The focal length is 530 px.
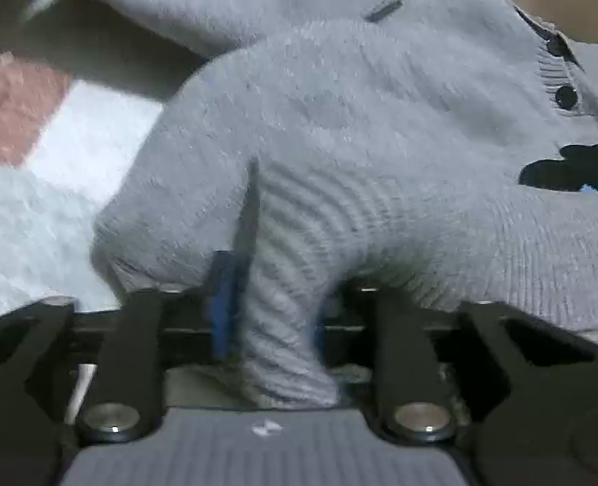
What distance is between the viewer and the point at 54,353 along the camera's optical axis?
0.260 ft

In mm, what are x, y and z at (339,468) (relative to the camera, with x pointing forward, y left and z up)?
(58, -5, -27)

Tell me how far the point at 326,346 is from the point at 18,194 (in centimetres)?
17.3

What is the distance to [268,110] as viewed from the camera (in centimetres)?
21.3

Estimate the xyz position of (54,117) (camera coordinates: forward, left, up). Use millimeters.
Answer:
(242, 124, 61)

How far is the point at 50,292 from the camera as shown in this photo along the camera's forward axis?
195 mm

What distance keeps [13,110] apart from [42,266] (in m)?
0.091

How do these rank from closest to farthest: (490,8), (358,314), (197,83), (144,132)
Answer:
1. (358,314)
2. (197,83)
3. (144,132)
4. (490,8)

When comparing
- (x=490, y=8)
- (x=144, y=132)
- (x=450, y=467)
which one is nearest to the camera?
(x=450, y=467)

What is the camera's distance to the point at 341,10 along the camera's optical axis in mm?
315

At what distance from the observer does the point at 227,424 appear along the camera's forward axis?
0.066 meters

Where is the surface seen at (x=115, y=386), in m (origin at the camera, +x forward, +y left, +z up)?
(0.071, 0.026, -0.021)

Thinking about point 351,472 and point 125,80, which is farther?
point 125,80

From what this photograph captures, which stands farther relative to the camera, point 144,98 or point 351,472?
point 144,98

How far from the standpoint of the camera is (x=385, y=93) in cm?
26.6

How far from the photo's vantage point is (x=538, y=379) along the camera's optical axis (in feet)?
0.232

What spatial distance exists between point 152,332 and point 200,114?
134mm

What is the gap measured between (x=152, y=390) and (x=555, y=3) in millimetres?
625

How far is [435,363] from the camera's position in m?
0.081

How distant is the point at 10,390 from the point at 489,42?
16.69 inches

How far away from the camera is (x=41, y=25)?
27.0 cm

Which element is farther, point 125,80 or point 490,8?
point 490,8

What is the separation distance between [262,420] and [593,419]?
4.5 cm
